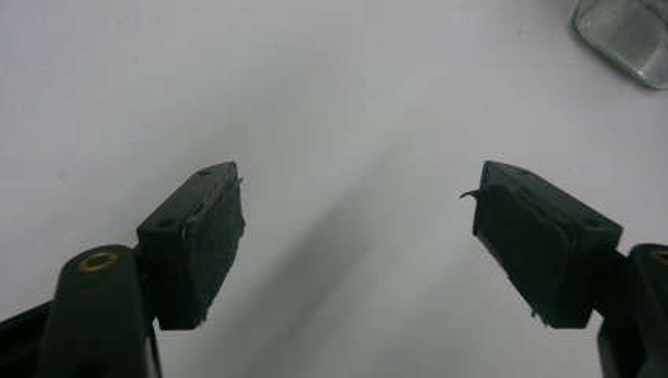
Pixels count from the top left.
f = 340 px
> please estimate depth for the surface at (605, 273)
Somewhere near 7 centimeters.
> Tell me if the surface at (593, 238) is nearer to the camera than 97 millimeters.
yes
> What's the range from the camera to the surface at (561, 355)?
Depth: 15 centimeters.
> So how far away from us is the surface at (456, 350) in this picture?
I'd estimate 15 centimeters.
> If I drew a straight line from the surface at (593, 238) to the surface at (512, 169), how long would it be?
roughly 3 centimeters
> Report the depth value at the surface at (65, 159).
The surface at (65, 159) sits about 14 centimeters away.
